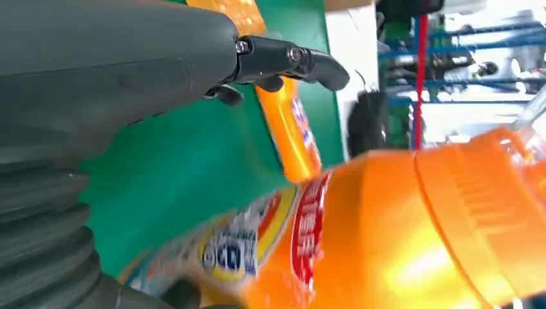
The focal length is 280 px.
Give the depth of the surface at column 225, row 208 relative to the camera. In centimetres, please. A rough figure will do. approx. 43 centimetres
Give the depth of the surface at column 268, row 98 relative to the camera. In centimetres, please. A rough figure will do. approx. 44 centimetres
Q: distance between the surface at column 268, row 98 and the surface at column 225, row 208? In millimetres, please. approx. 186 millimetres
